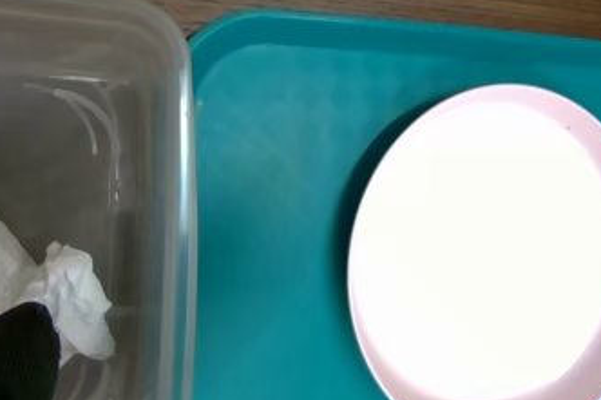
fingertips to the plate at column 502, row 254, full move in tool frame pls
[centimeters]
9 cm to the right / 13 cm down / 19 cm forward

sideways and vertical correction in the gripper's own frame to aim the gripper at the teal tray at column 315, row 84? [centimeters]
1 cm to the left / 4 cm down

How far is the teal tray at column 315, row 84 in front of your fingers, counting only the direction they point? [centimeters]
21 cm

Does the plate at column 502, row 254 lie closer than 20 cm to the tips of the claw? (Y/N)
N

